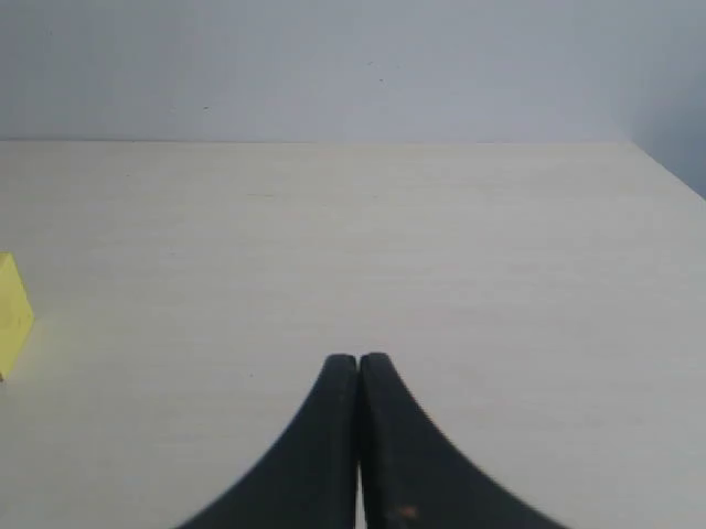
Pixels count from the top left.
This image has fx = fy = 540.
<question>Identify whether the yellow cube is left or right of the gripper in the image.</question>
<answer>left</answer>
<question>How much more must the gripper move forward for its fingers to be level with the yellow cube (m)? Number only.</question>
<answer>0.226</answer>
